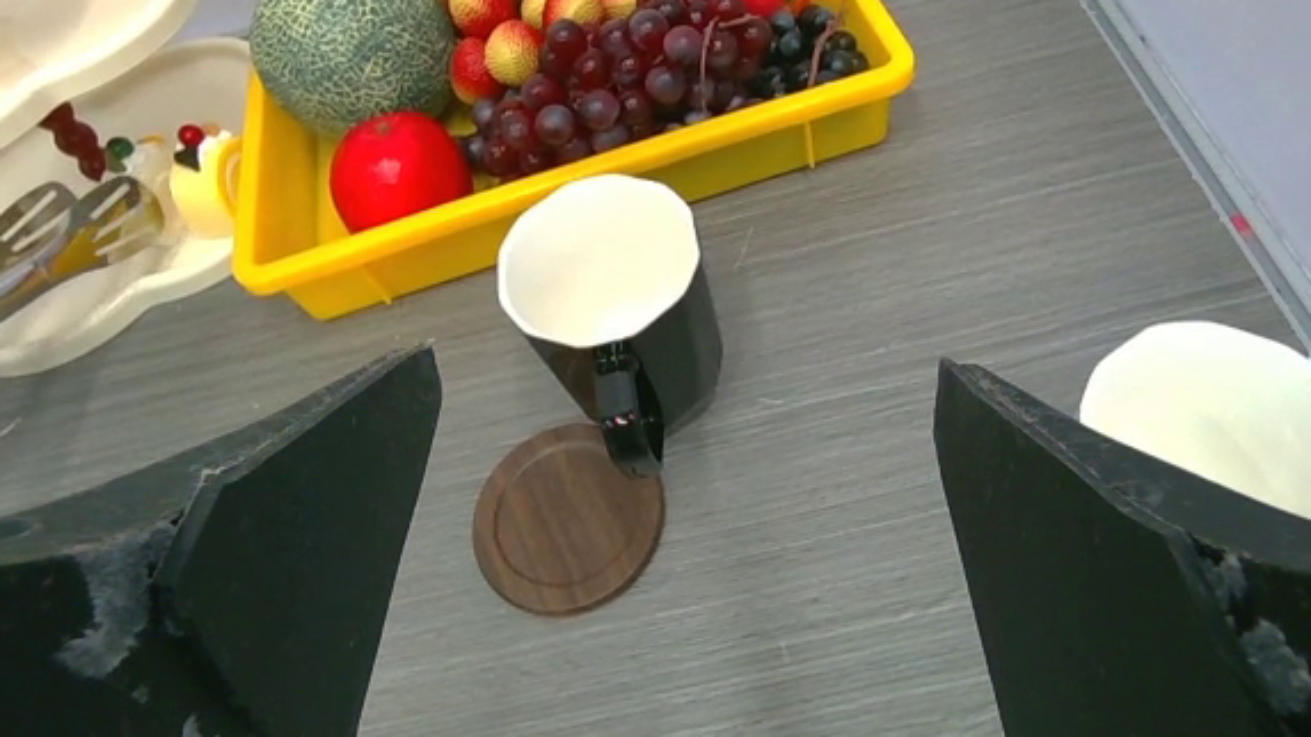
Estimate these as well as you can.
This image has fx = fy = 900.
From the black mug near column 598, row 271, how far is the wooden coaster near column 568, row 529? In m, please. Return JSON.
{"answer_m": 0.123}
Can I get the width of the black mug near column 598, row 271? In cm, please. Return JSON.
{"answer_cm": 7.4}
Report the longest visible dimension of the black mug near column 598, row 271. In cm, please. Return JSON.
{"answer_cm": 11.8}
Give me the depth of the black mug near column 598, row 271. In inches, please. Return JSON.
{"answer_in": 14.6}
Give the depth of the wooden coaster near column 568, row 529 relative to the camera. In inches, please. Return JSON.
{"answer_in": 15.9}
